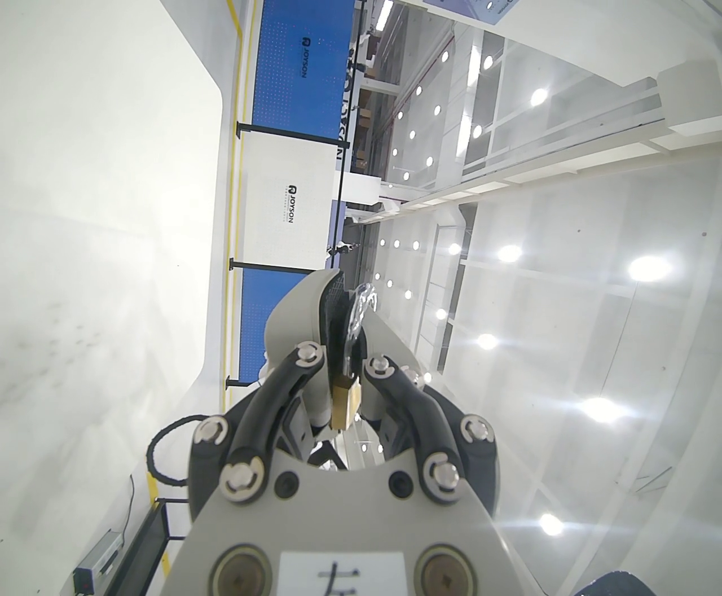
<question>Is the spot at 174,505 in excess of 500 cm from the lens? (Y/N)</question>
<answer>N</answer>
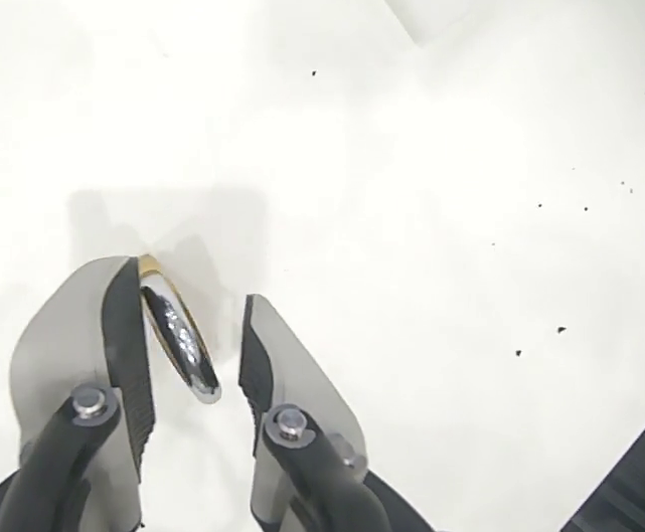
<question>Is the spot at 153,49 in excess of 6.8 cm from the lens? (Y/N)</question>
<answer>Y</answer>
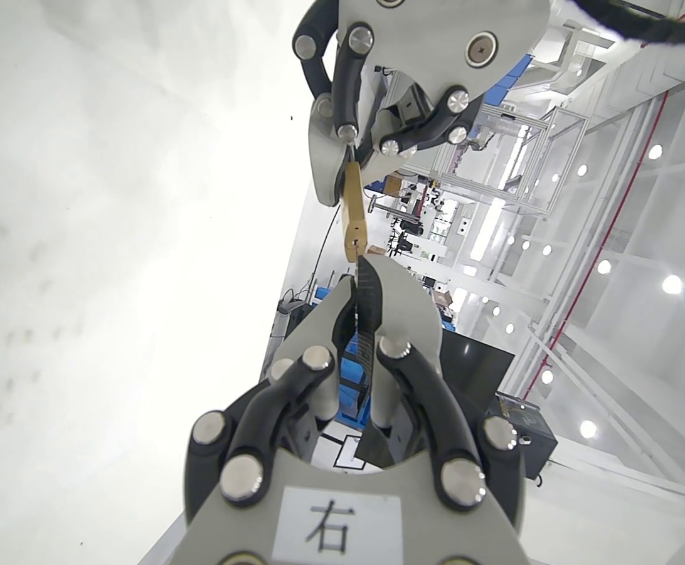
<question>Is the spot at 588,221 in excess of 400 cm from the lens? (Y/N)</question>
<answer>Y</answer>
